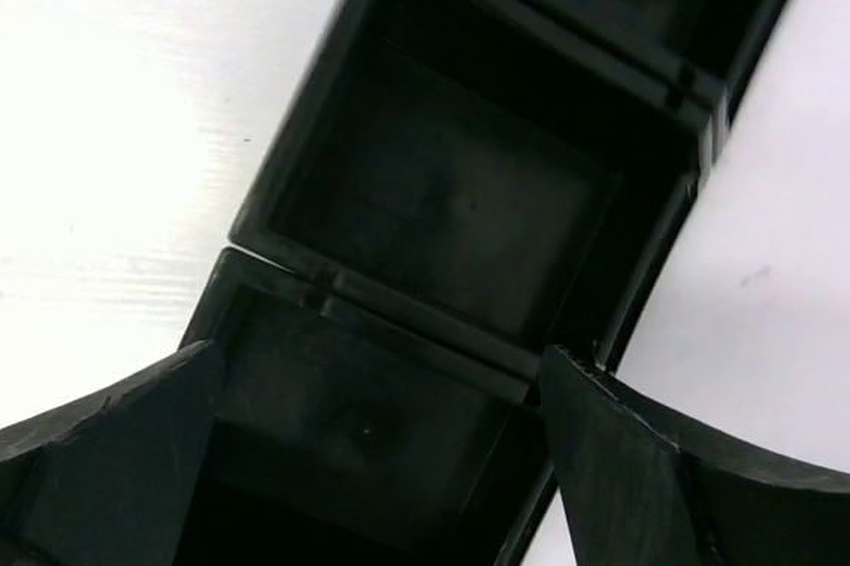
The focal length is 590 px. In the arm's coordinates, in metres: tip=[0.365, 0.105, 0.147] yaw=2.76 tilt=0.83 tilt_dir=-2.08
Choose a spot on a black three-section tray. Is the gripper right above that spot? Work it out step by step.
Black three-section tray: pixel (401, 324)
Spot straight below the gripper: (359, 319)
Error right in the picture ≈ 0.017 m
Error up in the picture ≈ -0.003 m
Picture right, in the arm's axes = (cos(yaw), sin(yaw)) = (cos(2.76), sin(2.76)) = (-0.928, 0.372)
Picture up, in the arm's axes = (-sin(yaw), cos(yaw)) = (-0.372, -0.928)
Move = error right * picture right + error up * picture up = 0.017 * (-0.928, 0.372) + (-0.003) * (-0.372, -0.928) = (-0.015, 0.009) m
Target = tip + move = (0.365, 0.105) + (-0.015, 0.009) = (0.350, 0.114) m
Length of the move = sqrt((-0.015)^2 + 0.009^2) = 0.017 m
Lined up (within 0.02 m)? 0.017 < 0.02, so yes
